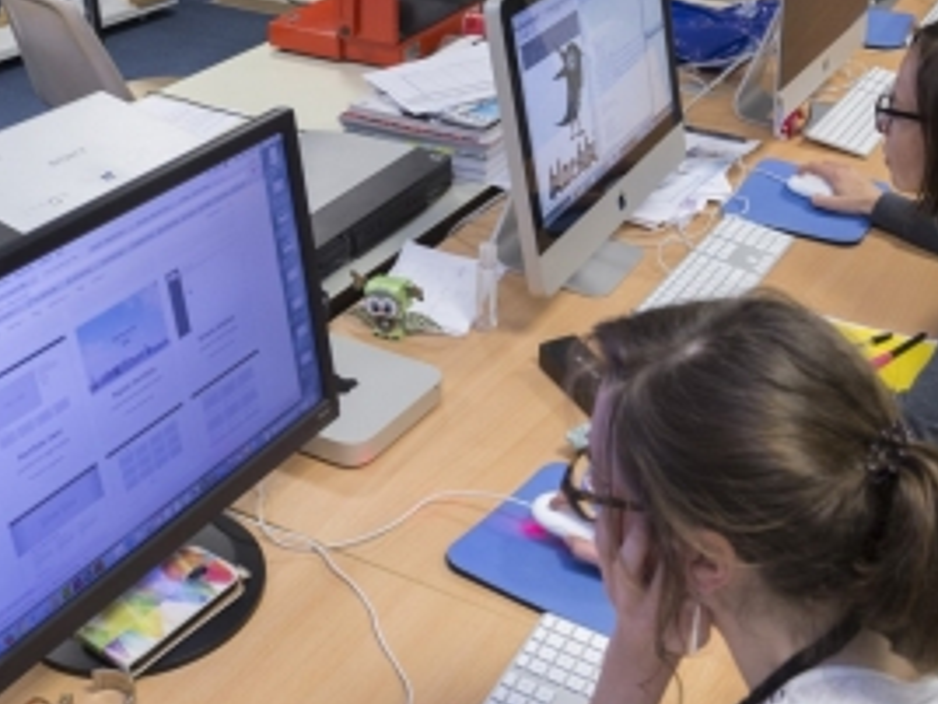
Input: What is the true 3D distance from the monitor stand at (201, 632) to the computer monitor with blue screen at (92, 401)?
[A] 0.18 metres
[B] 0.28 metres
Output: B
